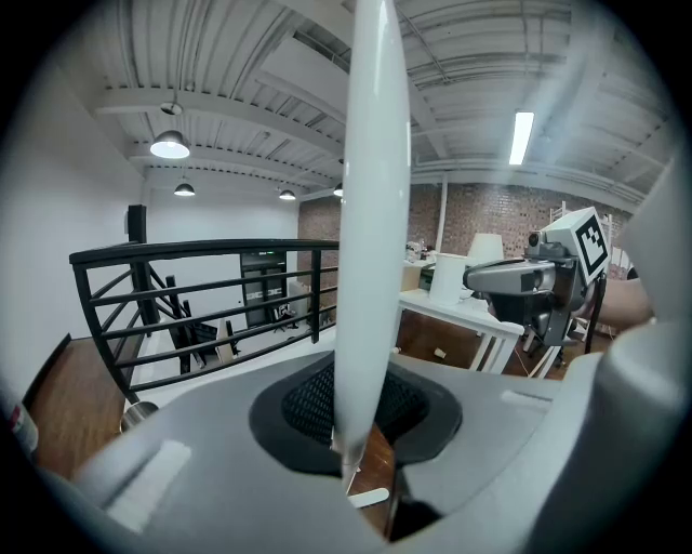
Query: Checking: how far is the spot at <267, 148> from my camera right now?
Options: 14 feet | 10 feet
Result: 10 feet
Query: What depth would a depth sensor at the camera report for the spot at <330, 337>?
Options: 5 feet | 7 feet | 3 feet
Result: 5 feet
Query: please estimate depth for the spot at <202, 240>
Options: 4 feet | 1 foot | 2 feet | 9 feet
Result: 2 feet
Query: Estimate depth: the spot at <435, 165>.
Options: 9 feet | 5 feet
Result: 9 feet
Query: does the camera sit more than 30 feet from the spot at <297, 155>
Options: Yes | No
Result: No
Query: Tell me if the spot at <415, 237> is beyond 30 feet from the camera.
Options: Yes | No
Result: No
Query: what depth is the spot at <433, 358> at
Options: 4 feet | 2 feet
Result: 4 feet
